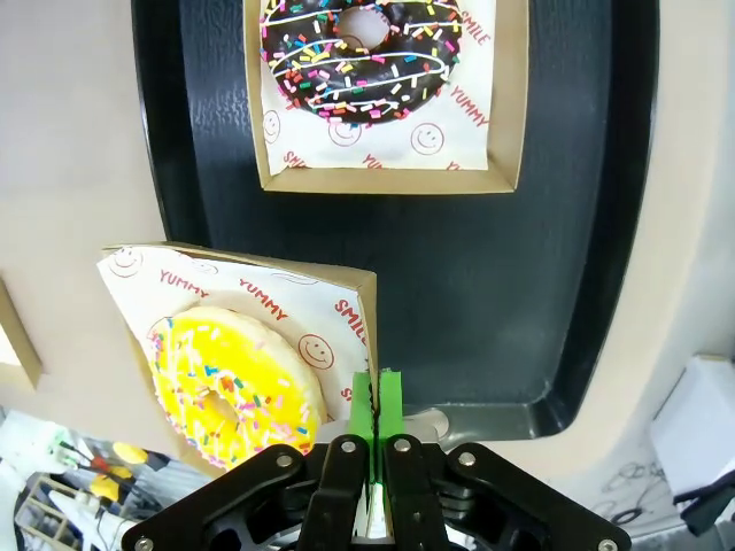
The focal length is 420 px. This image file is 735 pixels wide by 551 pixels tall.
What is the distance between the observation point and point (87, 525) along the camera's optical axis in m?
0.823

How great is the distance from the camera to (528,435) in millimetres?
307

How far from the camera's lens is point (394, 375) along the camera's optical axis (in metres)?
0.131

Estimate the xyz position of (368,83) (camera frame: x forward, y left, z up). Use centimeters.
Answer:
(17.0, 0.2, 8.9)

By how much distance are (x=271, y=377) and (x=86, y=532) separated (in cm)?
126.0

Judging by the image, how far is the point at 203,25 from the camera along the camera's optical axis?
0.194m

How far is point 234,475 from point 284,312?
66 millimetres

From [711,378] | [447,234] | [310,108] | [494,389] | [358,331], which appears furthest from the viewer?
[711,378]

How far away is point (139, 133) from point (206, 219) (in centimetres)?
7.6

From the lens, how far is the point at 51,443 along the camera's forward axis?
62.7 centimetres

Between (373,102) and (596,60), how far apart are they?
13.4 centimetres

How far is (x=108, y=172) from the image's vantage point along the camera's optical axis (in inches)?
9.78

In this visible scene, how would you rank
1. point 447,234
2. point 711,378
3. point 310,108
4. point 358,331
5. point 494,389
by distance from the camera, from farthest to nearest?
point 711,378, point 494,389, point 447,234, point 310,108, point 358,331

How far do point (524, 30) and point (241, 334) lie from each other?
0.180 meters

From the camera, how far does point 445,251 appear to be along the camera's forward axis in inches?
10.07

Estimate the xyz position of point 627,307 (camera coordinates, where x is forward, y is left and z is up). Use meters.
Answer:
(0.271, -0.190, -0.016)

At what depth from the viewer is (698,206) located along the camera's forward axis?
225mm

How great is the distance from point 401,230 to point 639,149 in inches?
5.91

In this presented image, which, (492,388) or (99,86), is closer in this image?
(99,86)

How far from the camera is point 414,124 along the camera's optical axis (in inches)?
8.35

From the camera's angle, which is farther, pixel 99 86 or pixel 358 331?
pixel 99 86

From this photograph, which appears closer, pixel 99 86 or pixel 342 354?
pixel 342 354

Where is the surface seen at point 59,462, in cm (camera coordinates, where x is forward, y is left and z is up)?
(64.4, 66.2, -37.3)
